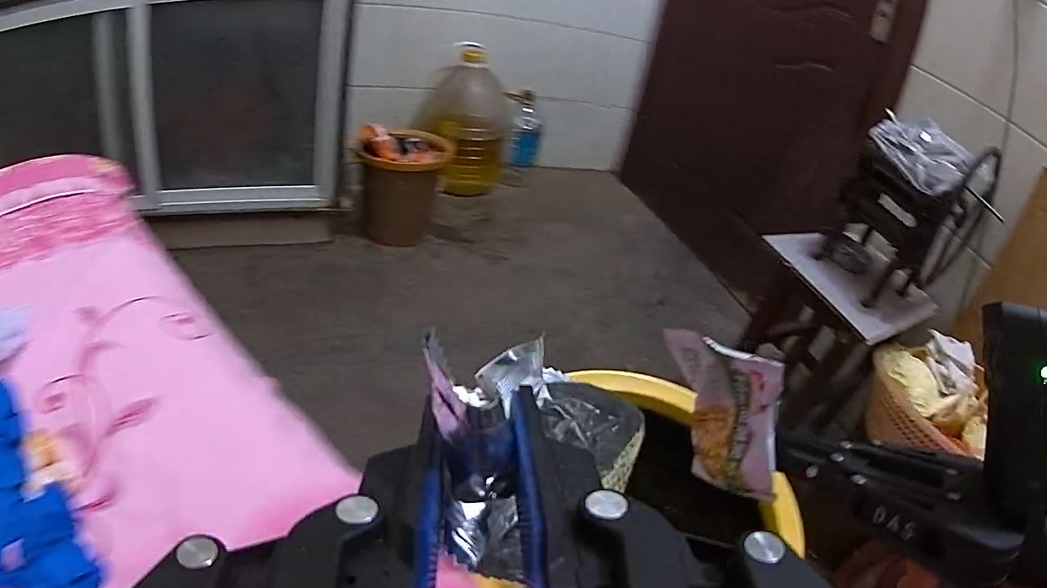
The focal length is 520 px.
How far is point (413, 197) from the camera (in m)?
1.362
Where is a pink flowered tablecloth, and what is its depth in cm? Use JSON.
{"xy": [206, 434], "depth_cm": 26.4}
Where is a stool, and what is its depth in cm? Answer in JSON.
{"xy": [847, 290], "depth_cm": 77.5}
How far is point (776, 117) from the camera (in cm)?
128.6
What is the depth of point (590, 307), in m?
1.352
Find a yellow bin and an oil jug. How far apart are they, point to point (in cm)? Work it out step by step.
Yellow bin: pixel (790, 522), depth ≈ 31.4 cm
Oil jug: pixel (472, 121), depth ≈ 163.8 cm
Offset in the image plane ≈ 75.2 cm
Depth offset = 163.8 − 31.4 = 132.4 cm
Distance = √(offset in the image plane² + depth offset²) = √(75.2² + 132.4²) = 152.3 cm
